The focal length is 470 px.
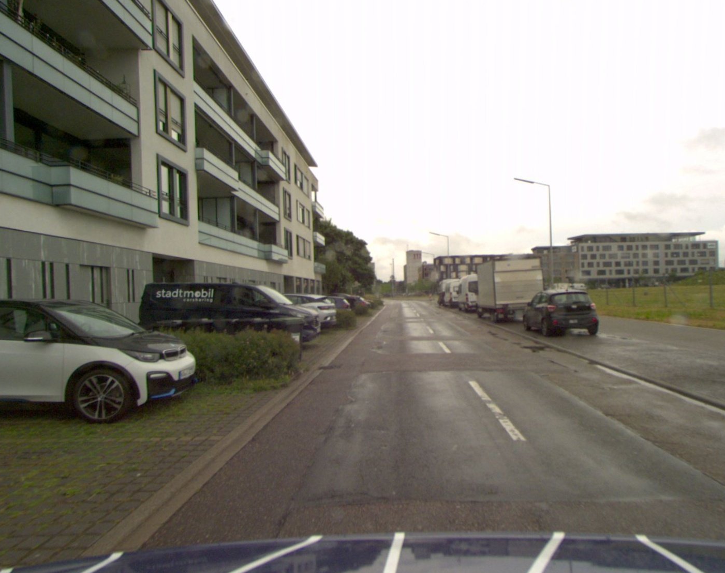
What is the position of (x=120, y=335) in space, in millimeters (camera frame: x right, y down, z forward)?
(-3611, 748, 7492)

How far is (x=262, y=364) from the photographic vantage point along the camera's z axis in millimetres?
8344

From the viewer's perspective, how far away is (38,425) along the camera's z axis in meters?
6.77

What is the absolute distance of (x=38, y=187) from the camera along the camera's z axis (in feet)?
46.7

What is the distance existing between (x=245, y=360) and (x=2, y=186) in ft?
30.7

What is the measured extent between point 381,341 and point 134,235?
10.4 meters

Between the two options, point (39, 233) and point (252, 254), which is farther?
point (252, 254)

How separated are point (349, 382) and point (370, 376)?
0.61 m

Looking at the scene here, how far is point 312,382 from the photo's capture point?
9340 mm

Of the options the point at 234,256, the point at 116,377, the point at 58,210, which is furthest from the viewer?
the point at 234,256

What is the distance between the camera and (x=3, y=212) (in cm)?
1282

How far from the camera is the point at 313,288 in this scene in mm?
56328

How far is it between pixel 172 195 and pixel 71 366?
17.1 meters

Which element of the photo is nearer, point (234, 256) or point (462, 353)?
point (462, 353)

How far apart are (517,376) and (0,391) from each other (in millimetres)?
7814

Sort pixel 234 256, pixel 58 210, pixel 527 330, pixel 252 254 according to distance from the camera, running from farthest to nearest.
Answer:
pixel 252 254, pixel 234 256, pixel 527 330, pixel 58 210

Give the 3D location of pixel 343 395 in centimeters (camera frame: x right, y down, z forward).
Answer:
(-26, 179, 778)

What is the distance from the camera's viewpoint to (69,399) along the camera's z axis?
613cm

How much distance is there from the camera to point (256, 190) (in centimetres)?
3474

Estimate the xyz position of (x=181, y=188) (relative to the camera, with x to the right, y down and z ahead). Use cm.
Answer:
(-822, -457, 2294)

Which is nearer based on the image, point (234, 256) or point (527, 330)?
point (527, 330)

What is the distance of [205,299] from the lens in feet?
44.2

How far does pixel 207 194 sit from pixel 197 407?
79.1 ft
